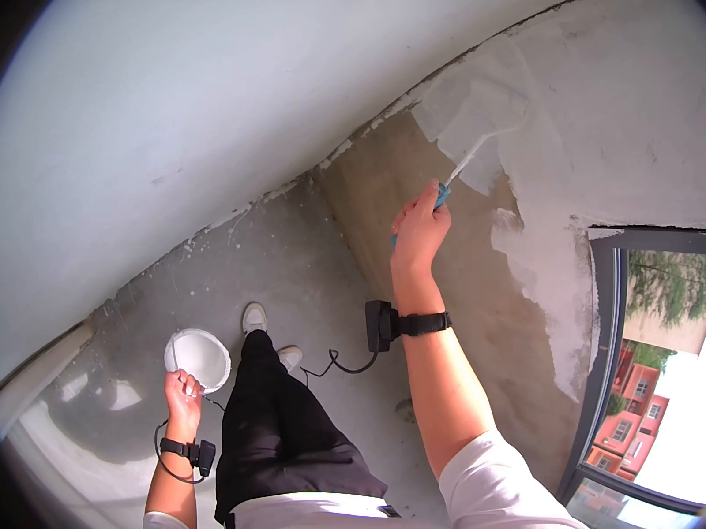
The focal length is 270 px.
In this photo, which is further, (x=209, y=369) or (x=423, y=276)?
(x=209, y=369)

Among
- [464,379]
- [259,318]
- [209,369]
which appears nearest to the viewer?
[464,379]

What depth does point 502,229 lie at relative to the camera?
17.75 inches

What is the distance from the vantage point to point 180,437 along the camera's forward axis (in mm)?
330

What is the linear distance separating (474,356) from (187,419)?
0.77 m

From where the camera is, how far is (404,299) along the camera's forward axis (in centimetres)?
33.6

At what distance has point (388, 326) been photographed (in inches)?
13.23

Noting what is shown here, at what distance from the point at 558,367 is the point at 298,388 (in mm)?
743

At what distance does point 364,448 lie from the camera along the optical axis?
128.3 cm

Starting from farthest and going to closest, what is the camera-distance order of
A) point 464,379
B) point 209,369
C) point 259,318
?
point 259,318
point 209,369
point 464,379

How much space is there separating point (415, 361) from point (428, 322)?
52 millimetres

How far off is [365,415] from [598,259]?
129.4 cm

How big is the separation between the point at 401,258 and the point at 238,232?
2.835ft

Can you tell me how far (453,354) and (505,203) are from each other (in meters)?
0.28

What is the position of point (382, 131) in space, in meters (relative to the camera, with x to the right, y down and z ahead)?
(0.067, -0.320, 0.596)

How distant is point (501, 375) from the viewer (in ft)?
2.17

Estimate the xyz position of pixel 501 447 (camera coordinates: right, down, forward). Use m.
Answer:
(0.162, 0.210, 0.220)

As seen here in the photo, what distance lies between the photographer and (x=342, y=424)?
1252 millimetres

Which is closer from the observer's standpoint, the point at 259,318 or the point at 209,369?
the point at 209,369

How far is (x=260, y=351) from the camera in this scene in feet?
3.21

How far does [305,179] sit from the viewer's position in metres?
1.08

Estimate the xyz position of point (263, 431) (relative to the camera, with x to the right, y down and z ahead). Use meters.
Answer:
(-0.235, 0.424, 0.570)
